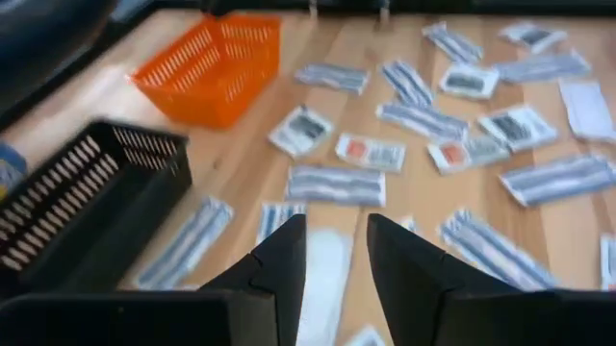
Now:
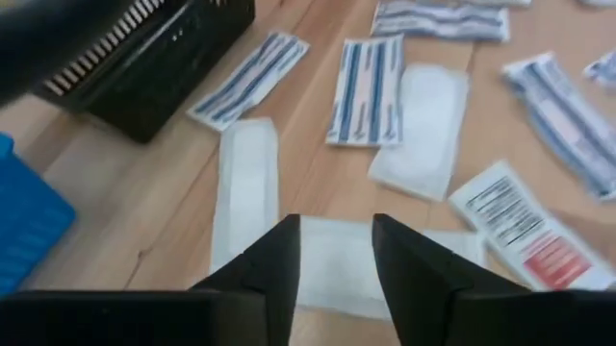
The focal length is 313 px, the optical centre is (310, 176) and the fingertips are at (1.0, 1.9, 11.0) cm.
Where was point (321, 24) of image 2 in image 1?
[245, 189]
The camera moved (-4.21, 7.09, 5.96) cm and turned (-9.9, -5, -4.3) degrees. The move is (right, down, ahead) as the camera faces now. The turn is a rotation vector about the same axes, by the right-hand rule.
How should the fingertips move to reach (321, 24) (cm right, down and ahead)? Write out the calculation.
In image 1: (245, 189)
Lens distortion: small
Without the rotation = (245, 189) rotated by (9.9, 5, 4.3) degrees = (274, 131)
Shift in y = 131 - 24 = 107 px
Pixels from centre = 131 - 176 = -45 px
Depth = (focal length × move down - pixels from centre × move ahead) / shift = (313 × 7.09 - (-45) × 5.96) / 107 = (2219.17 - (-268.2)) / 107 = 2487.37 / 107 = 23.2 cm
Right of the camera = (x - centre x) × depth / focal length = (321 - 310) × 23.2 / 313 = 0.8 cm
Down from the camera = (y - centre y) × depth / focal length = (24 - 176) × 23.2 / 313 = -11.3 cm
Offset = (right, down, depth) - fingertips = (0.8, -11.3, 23.2) - (1.0, 1.9, 11.0) = (-0.2, -13.2, 12.2) cm
Between the fingers? no
